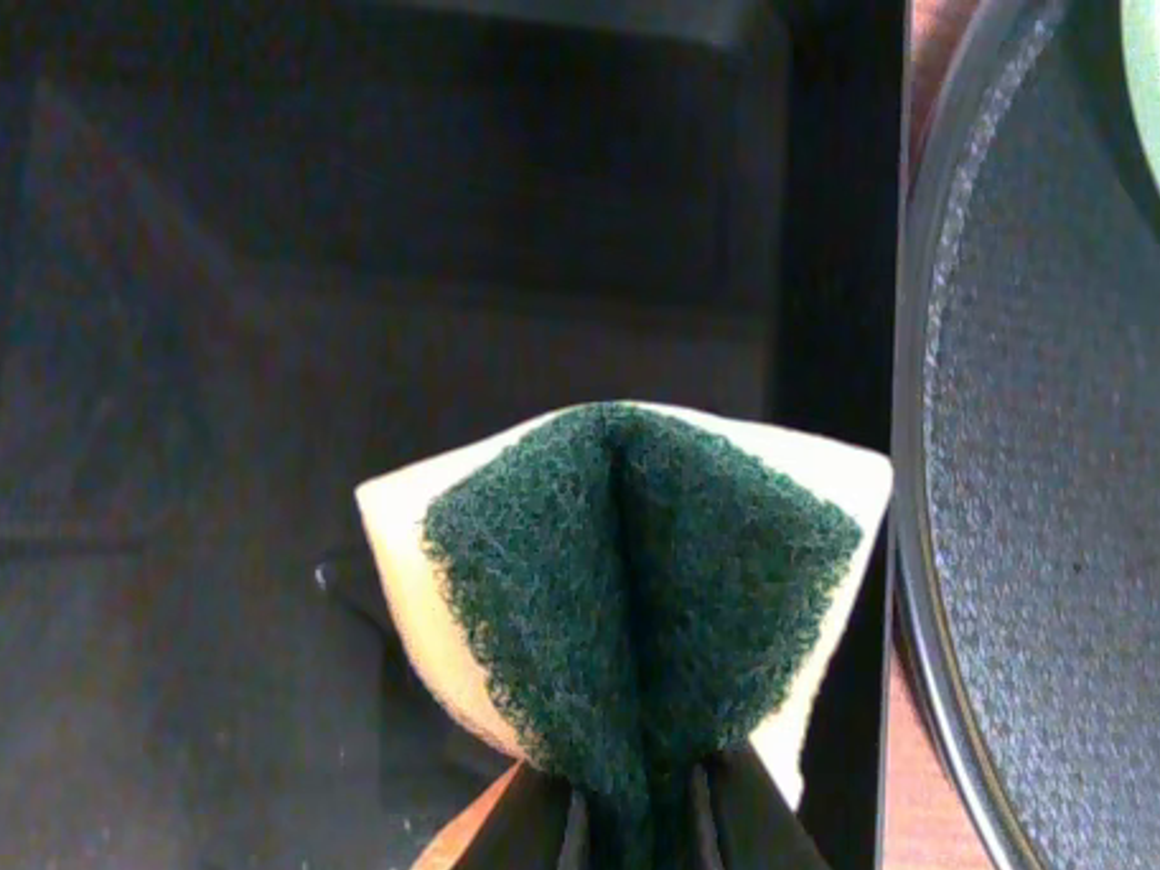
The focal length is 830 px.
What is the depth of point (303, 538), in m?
0.167
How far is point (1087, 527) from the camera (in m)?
0.190
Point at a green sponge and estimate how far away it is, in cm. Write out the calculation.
Position in the image: (644, 560)
Endpoints: (442, 572), (757, 722)
Size in pixels = √((757 - 442)² + (722 - 572)²) = 349 px
True size ≈ 3.3 cm
Distance = focal length · true size / size in pixels = 830 · 3.3 / 349 = 7.8 cm
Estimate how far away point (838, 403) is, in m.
0.164
